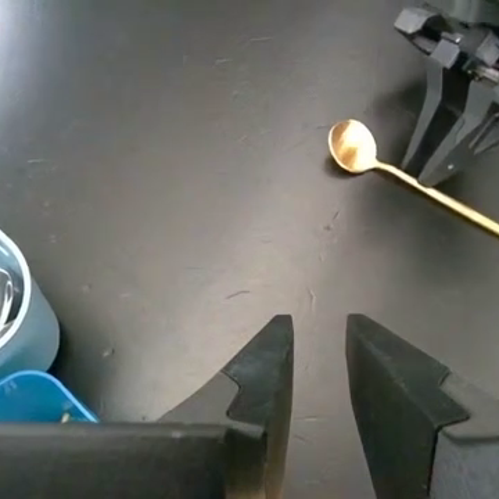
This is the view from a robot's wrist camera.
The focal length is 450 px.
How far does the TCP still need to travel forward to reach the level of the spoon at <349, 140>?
25 cm ahead.
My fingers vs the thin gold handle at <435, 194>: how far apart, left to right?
About 11 cm right, I think.
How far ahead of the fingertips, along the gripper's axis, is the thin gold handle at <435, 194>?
22 cm along the approach axis.
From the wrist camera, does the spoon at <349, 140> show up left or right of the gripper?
Right, no doubt.
